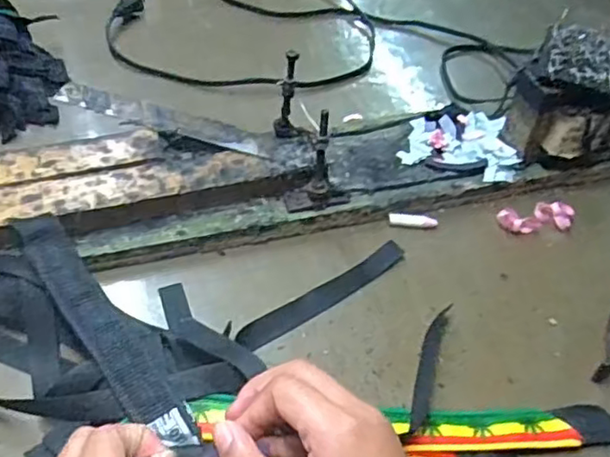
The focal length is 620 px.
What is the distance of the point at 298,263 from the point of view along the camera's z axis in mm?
457

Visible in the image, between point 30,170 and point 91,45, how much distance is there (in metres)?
0.24

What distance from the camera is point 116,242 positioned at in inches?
17.06

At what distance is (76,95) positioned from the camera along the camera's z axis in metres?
0.50

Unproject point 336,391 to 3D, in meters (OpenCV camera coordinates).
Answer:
(0.015, 0.078, 0.299)

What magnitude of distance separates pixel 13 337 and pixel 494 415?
0.987 feet

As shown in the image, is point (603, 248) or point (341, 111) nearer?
point (603, 248)

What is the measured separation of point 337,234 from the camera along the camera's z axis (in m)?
0.48

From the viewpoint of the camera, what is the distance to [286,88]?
1.628 feet

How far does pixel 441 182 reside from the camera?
0.51 metres

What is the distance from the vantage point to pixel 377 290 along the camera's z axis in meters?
0.45

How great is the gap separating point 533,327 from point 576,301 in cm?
4.4

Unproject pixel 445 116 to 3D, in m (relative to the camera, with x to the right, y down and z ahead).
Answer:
(0.124, -0.099, 0.547)

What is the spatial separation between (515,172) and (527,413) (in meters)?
0.22

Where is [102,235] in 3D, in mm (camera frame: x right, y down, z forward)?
(-143, 5, 438)

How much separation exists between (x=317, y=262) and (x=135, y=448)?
20.2 cm

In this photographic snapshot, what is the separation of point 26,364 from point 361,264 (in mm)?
235

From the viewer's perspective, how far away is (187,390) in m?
0.35

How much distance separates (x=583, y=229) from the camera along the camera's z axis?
508 mm

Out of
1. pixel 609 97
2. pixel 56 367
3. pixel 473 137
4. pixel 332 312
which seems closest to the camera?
pixel 56 367

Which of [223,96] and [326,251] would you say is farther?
[223,96]

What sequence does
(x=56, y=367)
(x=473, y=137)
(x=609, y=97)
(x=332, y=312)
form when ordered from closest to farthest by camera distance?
(x=56, y=367), (x=332, y=312), (x=609, y=97), (x=473, y=137)
